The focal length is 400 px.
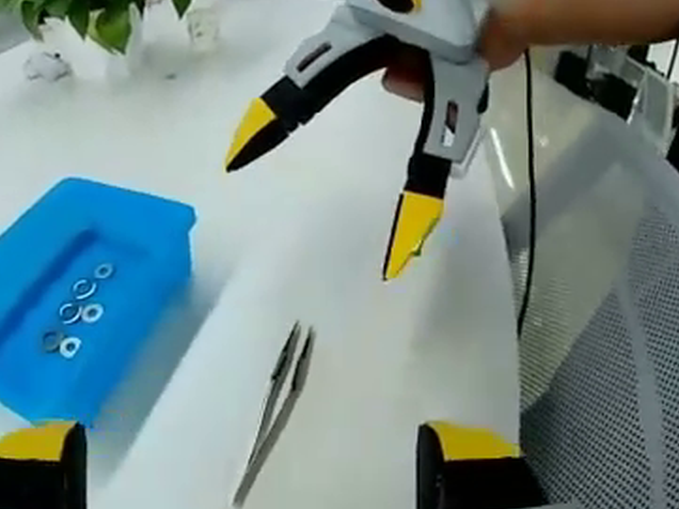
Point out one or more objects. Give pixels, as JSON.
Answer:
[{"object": "mesh chair", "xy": [655, 363]}]

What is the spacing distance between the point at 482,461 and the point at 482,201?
35.2cm

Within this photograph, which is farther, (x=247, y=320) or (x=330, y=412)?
(x=247, y=320)

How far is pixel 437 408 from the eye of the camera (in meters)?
0.230

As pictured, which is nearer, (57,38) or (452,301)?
(452,301)

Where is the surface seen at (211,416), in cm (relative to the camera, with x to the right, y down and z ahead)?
(-6.8, 9.2, 20.1)

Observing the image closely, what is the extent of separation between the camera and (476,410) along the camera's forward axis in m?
0.233

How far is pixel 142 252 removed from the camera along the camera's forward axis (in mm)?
272

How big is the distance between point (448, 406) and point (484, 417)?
0.088ft

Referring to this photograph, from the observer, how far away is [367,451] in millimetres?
204

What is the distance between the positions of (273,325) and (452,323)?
0.129 m

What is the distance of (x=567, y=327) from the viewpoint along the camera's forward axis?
0.980 feet

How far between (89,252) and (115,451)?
0.536 feet

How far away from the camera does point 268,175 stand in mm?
377

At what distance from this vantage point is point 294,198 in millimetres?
358

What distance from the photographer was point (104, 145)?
383mm

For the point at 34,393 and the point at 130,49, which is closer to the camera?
the point at 34,393

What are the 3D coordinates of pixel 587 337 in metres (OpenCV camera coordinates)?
(0.205, 0.064, 0.271)
